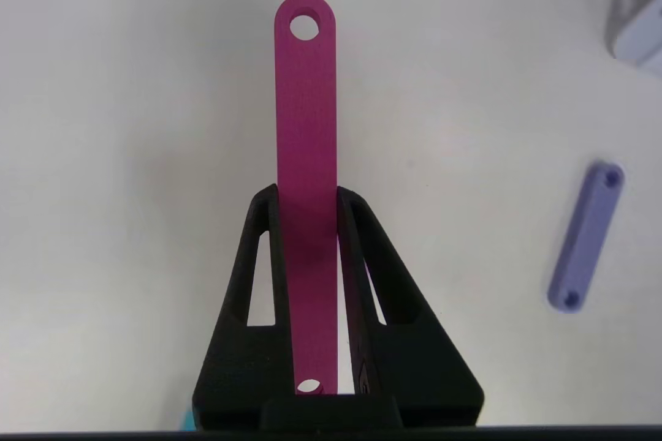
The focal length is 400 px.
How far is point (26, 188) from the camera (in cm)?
19.2
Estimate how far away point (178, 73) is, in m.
0.199
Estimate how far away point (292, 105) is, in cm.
12.1
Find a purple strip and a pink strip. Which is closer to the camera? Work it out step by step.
Purple strip: at (585, 236), depth ≈ 22.3 cm
Pink strip: at (306, 183), depth ≈ 12.5 cm
Comparison: 12.5 < 22.3
Closer: pink strip
